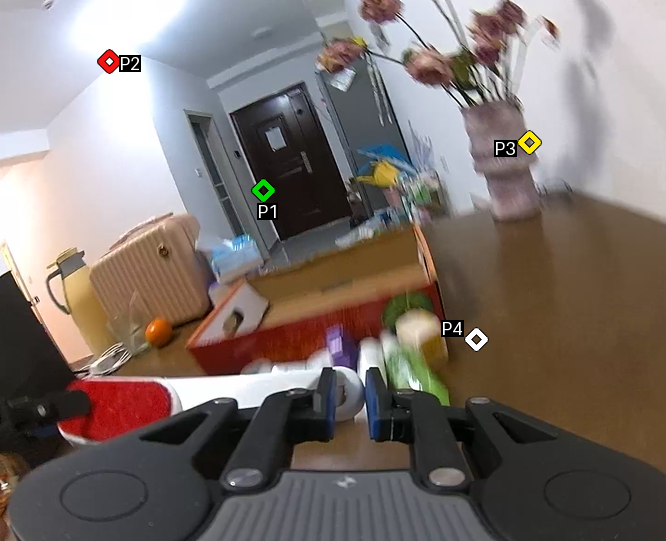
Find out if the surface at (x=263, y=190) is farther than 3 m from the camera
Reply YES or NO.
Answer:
YES
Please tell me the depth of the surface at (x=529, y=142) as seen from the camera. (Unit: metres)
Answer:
Depth: 0.550 m.
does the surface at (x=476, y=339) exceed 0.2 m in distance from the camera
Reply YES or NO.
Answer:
YES
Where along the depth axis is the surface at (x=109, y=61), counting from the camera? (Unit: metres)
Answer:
Its depth is about 2.222 m.
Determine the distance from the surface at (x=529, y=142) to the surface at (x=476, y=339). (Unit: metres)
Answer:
Looks like 0.447 m.
